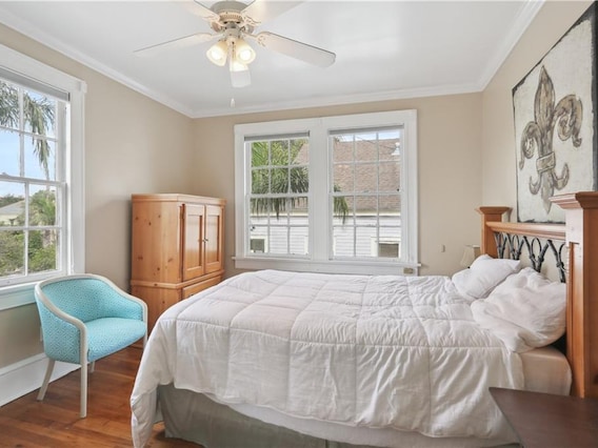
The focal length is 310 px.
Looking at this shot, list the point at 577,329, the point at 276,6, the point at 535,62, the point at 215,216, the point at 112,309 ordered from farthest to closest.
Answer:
the point at 215,216
the point at 112,309
the point at 535,62
the point at 276,6
the point at 577,329

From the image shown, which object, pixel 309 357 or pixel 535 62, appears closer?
pixel 309 357

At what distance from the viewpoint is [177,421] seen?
69.3 inches

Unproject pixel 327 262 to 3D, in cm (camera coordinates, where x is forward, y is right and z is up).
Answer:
(384, 36, -47)

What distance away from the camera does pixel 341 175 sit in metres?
3.86

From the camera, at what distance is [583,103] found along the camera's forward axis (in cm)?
156

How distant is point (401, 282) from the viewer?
2521mm

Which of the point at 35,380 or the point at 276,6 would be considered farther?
the point at 35,380

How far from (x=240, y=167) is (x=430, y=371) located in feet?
11.1

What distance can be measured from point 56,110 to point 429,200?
3.71m

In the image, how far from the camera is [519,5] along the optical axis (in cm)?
214

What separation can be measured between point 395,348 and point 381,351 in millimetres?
63

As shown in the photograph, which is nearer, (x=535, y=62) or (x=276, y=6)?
(x=276, y=6)

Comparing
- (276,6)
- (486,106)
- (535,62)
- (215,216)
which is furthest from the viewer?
(215,216)

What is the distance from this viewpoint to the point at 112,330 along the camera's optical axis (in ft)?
7.56

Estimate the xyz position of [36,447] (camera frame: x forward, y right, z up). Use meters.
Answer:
(1.74, -1.48, -1.26)

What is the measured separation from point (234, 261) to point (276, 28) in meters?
2.76

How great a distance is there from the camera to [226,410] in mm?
1651

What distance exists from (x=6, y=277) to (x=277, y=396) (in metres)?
2.23

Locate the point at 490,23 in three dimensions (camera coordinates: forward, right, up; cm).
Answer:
(235, 143, 150)

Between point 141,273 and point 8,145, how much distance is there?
4.96ft

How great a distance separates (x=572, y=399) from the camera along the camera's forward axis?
1.19 metres

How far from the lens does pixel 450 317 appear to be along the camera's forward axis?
5.46ft
